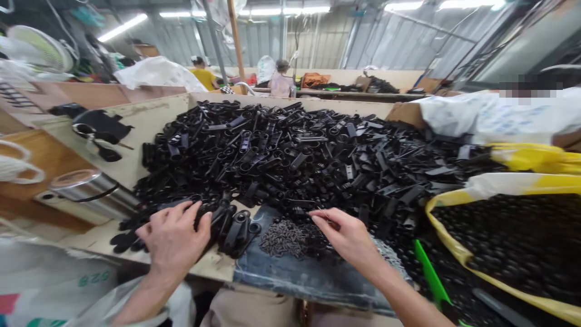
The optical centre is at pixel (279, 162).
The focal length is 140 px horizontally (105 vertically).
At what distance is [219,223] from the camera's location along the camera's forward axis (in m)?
0.338

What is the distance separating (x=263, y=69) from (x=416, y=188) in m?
2.918

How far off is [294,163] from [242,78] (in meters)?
0.931

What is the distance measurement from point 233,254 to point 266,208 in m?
0.150

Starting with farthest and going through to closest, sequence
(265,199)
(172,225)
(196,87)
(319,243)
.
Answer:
1. (196,87)
2. (265,199)
3. (319,243)
4. (172,225)

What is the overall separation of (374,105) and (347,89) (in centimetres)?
233.8

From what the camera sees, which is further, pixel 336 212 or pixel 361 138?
pixel 361 138

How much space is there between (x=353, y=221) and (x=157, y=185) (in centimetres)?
52.9

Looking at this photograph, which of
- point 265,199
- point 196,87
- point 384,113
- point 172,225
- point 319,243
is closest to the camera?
point 172,225

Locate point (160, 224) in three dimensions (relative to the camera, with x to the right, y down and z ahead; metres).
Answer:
(-0.209, 0.144, 0.251)

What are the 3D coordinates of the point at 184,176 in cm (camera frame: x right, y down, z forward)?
(-31.0, 6.0, 46.3)

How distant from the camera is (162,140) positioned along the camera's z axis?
456 mm

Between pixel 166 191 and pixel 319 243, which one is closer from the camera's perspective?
pixel 319 243

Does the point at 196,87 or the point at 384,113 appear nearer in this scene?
the point at 384,113

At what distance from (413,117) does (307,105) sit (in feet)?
1.208

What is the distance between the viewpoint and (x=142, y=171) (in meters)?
0.459

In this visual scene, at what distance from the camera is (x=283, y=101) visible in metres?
0.518

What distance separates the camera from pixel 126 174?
0.410 metres

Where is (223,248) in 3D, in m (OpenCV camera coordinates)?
(-0.114, 0.231, 0.290)

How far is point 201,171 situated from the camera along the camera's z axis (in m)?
0.483

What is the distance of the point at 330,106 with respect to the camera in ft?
1.659

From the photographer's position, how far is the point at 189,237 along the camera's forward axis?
24.3cm

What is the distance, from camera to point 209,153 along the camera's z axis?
0.457m
